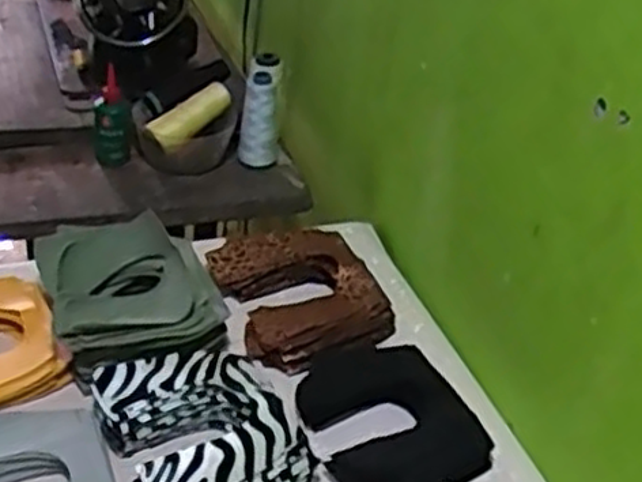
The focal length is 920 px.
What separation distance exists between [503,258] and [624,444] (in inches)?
7.00

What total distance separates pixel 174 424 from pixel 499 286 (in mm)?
289

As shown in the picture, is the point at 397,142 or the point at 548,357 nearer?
the point at 548,357

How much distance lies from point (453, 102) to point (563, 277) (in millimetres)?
203

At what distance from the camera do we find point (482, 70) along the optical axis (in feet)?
2.558

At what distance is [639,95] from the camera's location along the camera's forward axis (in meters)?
0.594

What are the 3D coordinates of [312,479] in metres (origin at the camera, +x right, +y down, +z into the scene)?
(-0.007, 0.181, 0.702)

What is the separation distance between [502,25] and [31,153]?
591 mm

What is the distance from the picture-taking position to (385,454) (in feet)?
2.371

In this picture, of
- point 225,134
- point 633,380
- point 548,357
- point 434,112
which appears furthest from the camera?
point 225,134

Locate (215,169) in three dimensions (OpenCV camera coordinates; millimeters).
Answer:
(-126, -85, 1084)

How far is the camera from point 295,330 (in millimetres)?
825

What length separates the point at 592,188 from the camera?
65.3 cm

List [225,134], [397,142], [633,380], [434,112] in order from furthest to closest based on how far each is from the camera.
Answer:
[225,134], [397,142], [434,112], [633,380]

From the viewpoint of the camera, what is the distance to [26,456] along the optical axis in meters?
0.673

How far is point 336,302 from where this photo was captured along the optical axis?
33.64 inches

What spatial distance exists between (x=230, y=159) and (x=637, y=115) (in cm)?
57.6

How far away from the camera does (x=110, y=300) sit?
2.614 ft

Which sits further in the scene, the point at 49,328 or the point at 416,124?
the point at 416,124

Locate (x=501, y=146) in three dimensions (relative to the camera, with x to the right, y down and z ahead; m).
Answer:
(0.144, -0.076, 0.756)

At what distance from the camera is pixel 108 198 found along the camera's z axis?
1.003 m

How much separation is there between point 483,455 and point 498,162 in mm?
234
